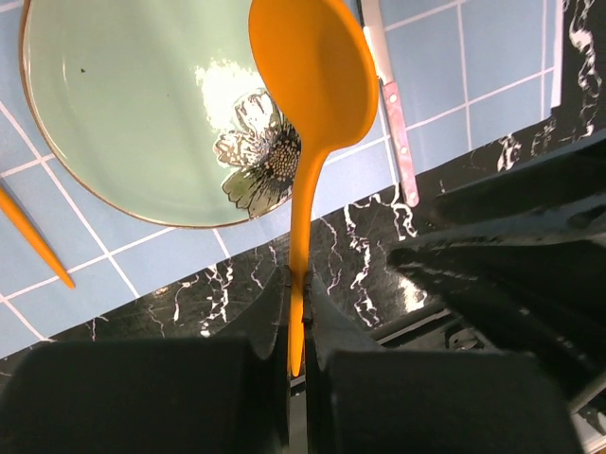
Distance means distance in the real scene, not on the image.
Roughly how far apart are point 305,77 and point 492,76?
0.301 meters

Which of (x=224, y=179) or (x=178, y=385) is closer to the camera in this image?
(x=178, y=385)

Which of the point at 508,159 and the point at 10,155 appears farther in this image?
the point at 508,159

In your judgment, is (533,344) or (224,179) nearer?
(533,344)

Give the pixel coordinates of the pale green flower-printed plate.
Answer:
[123, 113]

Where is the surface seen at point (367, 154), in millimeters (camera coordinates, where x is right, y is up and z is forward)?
(55, 66, 320)

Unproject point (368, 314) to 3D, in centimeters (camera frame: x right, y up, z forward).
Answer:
(7.1, -9.2, 40.5)

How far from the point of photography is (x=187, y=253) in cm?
30.8

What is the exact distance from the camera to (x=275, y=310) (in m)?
0.099

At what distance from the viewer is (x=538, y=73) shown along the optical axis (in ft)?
1.110

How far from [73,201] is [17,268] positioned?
6.8 cm

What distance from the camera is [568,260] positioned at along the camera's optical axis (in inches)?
4.11

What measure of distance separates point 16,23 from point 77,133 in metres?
0.066

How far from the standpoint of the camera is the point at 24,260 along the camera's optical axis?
0.887 ft

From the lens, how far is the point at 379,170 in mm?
331

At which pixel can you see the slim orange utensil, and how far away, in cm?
[33,236], 26.1 cm

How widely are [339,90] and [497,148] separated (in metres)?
0.330

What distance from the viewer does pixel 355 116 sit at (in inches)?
3.65

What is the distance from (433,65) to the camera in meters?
0.304

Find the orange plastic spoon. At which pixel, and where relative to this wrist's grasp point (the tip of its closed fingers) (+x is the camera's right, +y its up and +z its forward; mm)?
(308,85), offset (3, 57, -53)
